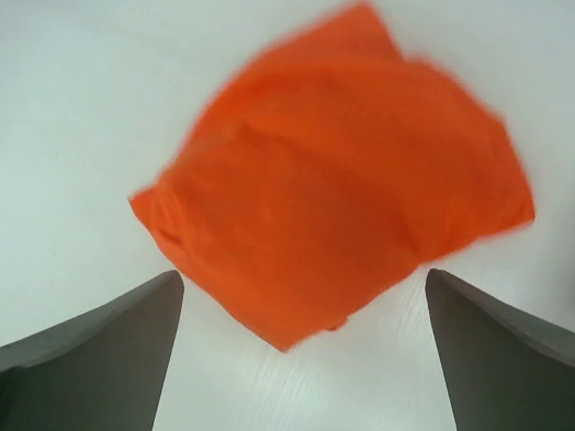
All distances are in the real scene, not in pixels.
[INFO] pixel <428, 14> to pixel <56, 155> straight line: 39 centimetres
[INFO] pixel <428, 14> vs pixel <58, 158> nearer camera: Pixel <428, 14>
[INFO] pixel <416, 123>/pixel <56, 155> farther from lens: Pixel <56, 155>
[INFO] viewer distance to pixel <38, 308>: 45 centimetres
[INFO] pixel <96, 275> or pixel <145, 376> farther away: Pixel <96, 275>
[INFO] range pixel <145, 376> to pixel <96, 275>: 36 centimetres
